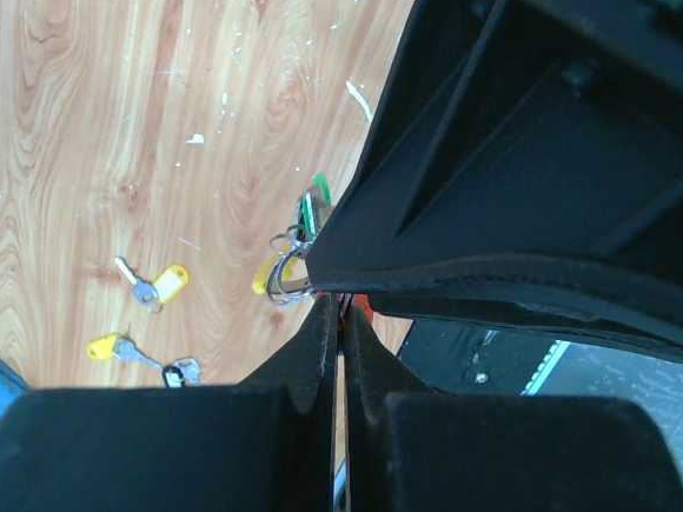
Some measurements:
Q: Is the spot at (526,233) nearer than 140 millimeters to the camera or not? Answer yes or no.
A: Yes
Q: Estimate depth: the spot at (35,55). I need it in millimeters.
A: About 367 millimeters
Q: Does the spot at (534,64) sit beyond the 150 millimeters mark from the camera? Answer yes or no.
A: No
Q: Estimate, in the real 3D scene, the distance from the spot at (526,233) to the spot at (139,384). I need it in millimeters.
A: About 502 millimeters
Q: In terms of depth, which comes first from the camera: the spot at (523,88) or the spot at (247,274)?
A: The spot at (523,88)
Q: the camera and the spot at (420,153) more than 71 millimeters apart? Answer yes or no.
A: Yes
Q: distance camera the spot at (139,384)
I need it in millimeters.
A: About 485 millimeters
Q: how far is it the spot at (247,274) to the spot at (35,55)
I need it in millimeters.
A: About 247 millimeters
